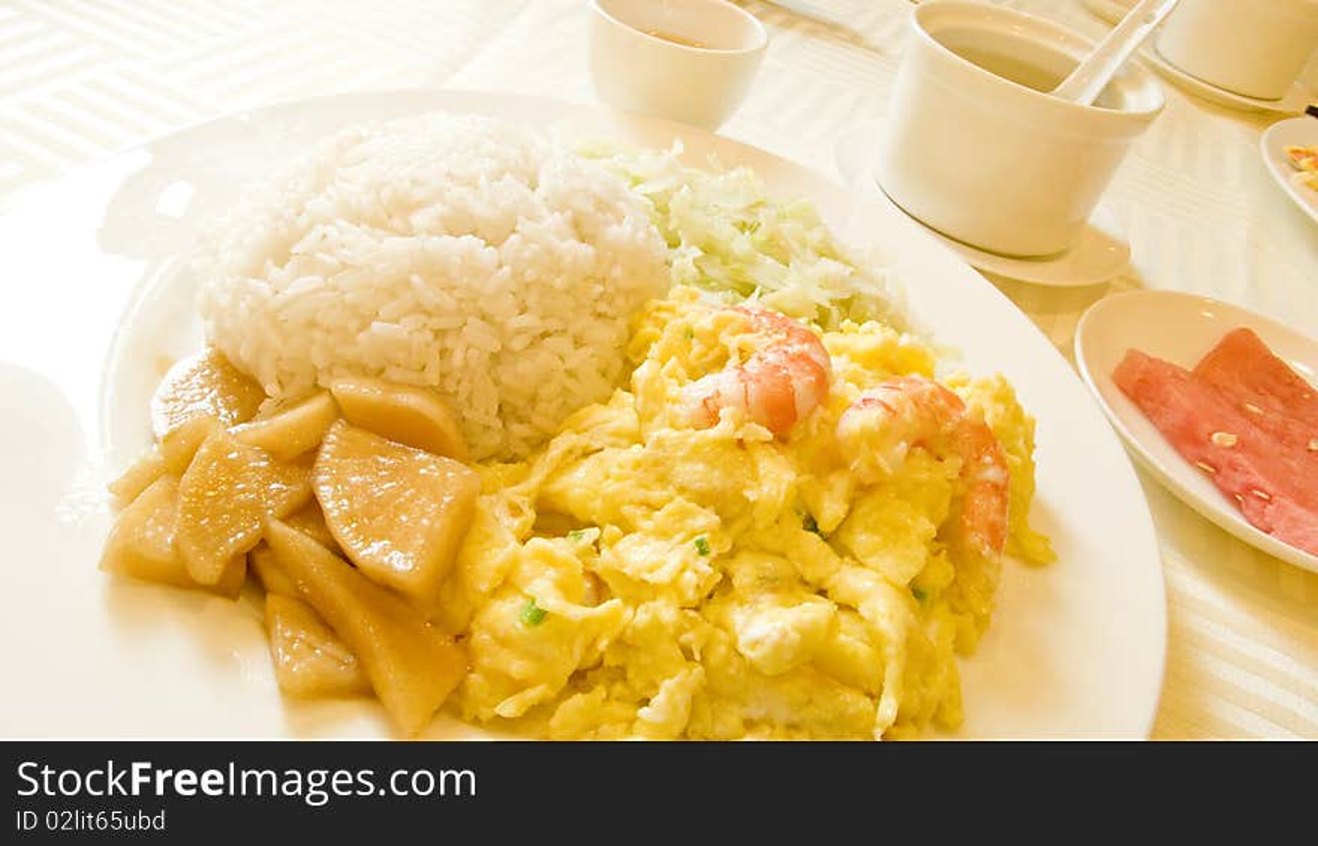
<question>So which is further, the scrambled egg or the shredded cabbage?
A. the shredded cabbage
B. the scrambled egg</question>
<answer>A</answer>
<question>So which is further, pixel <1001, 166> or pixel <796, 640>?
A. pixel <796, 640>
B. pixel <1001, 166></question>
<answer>B</answer>
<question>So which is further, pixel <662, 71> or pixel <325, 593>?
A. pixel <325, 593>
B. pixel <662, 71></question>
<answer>B</answer>
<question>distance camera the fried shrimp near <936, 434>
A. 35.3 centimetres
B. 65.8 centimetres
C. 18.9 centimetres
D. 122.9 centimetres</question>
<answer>A</answer>
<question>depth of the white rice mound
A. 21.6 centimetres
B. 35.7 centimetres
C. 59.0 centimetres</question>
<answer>B</answer>
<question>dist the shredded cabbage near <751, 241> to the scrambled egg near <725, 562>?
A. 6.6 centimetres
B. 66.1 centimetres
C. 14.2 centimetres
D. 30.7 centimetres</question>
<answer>C</answer>
